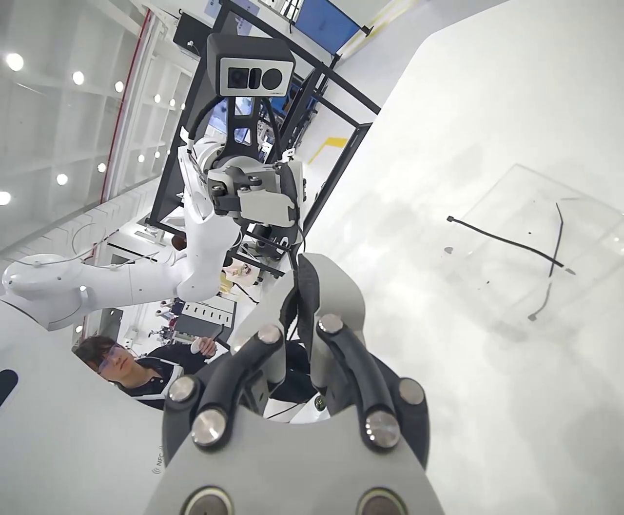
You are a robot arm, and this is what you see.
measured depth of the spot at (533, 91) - 232 millimeters
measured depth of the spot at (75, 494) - 240 millimeters
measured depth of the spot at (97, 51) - 2705 millimeters
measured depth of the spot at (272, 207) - 159 millimeters
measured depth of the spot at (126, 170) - 4500 millimeters
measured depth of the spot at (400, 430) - 61 millimeters
